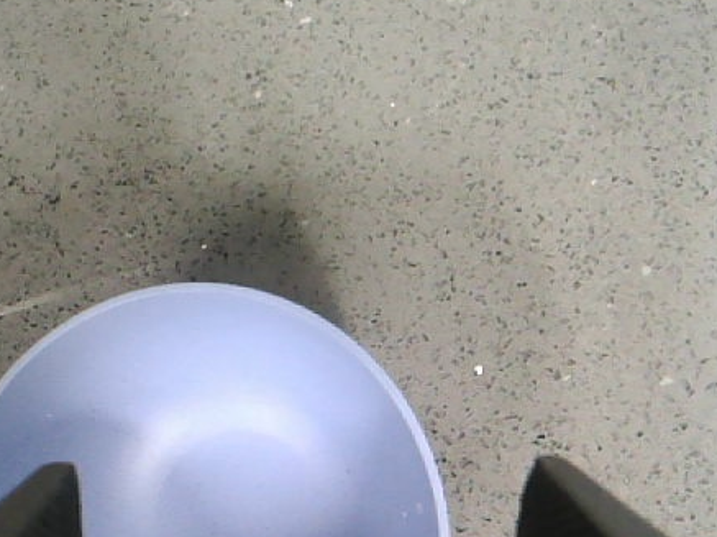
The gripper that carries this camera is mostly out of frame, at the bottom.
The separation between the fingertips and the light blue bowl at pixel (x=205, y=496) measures 186mm.
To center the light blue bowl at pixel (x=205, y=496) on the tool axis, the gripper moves 37mm left and 100mm down.
